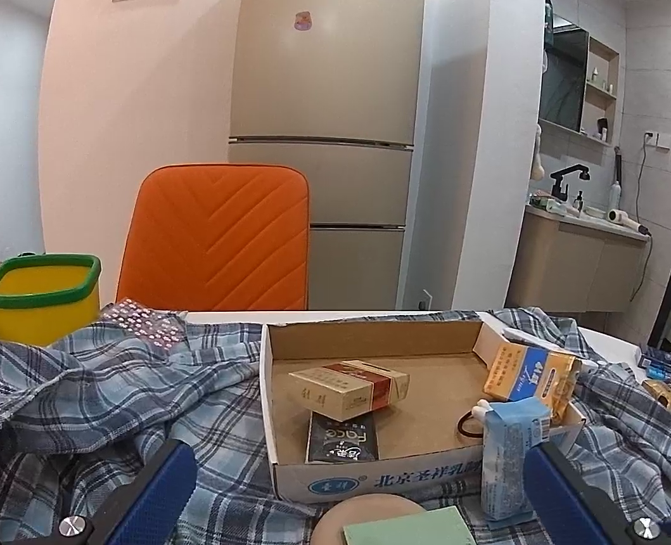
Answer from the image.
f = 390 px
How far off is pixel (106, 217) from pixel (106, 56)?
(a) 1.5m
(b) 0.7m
b
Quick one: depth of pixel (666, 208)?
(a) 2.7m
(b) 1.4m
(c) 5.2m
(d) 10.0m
b
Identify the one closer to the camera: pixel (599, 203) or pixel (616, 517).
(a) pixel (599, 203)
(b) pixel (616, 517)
b
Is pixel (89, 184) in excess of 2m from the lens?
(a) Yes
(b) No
b
